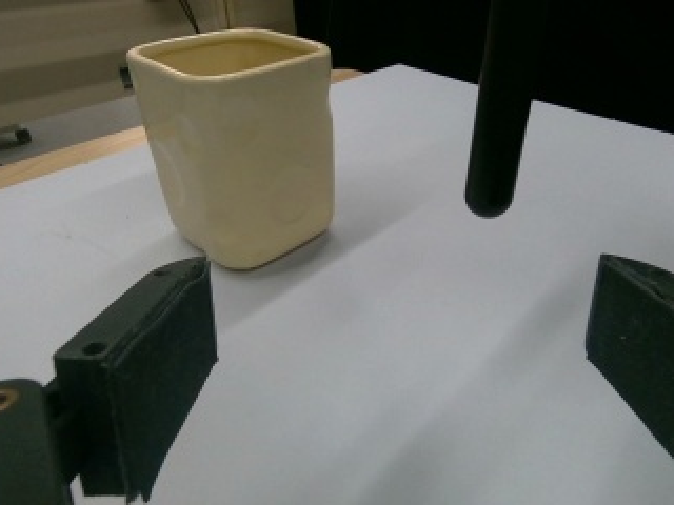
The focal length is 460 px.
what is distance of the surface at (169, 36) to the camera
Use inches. 54.2
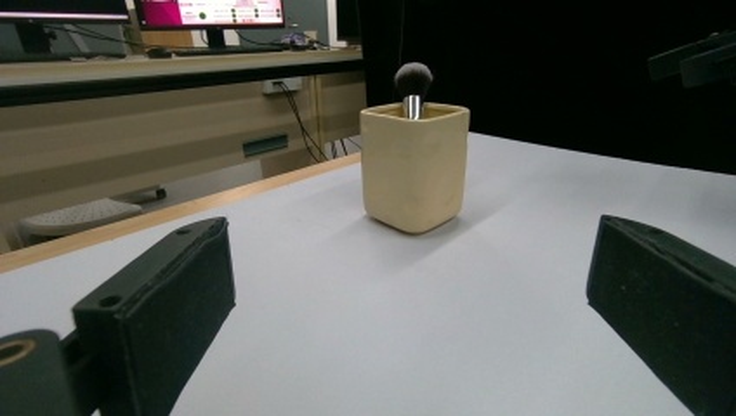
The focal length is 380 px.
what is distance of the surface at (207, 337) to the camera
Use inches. 3.3
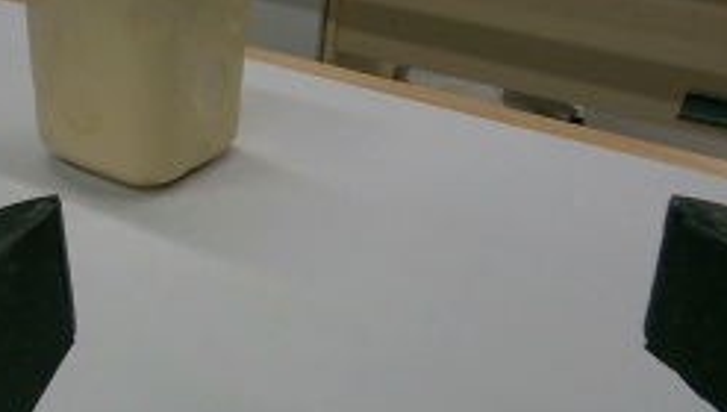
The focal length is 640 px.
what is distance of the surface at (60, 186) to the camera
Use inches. 11.1
